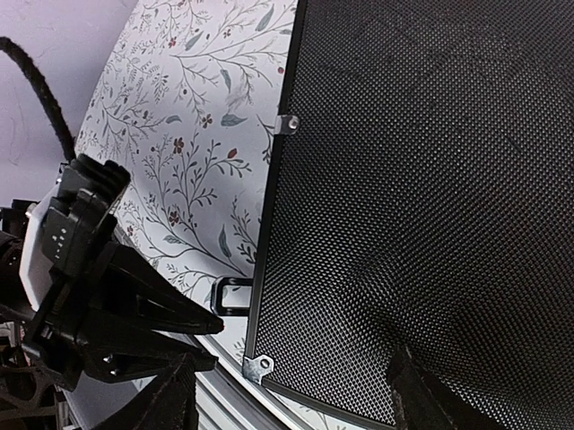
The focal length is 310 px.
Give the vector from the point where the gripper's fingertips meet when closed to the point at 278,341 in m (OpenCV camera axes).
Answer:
(-0.007, 0.016, 0.059)

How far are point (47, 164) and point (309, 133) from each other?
2.127 ft

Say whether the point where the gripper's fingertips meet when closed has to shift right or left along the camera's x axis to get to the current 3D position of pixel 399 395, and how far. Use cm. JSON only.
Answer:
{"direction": "right", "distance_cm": 3.4}

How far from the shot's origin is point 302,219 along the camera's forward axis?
0.151 metres

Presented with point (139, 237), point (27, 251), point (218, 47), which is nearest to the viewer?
point (27, 251)

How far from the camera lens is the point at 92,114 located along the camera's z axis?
0.462 m

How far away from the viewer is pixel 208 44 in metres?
0.300

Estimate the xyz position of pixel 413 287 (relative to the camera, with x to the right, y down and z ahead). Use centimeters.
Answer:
(5.3, 3.1, 12.0)

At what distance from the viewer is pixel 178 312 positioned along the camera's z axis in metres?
0.172

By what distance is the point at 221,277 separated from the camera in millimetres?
258

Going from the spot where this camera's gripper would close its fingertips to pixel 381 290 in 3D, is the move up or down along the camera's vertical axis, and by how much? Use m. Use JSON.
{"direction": "up", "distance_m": 0.018}

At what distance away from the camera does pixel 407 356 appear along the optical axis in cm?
8.3

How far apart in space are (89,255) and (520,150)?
18.9 centimetres

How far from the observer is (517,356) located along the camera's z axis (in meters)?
0.091

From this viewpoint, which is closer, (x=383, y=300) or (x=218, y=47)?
(x=383, y=300)

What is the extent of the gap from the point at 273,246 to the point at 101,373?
130mm

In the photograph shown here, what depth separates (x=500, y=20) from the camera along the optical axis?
0.334 ft

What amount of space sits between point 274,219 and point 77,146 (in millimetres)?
538

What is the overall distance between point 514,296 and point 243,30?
0.315m

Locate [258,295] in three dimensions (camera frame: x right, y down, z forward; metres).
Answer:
(-0.016, 0.044, 0.161)

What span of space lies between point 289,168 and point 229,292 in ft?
0.464

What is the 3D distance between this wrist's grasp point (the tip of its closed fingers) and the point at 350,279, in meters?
0.055

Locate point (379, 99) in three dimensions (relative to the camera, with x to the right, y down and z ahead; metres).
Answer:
(0.044, -0.054, 0.135)

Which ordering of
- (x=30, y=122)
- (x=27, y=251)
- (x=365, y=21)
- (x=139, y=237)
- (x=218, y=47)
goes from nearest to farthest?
(x=27, y=251) → (x=365, y=21) → (x=218, y=47) → (x=139, y=237) → (x=30, y=122)

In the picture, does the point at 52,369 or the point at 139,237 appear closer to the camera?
the point at 52,369

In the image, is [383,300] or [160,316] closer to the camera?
[383,300]

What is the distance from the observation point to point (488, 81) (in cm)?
10.6
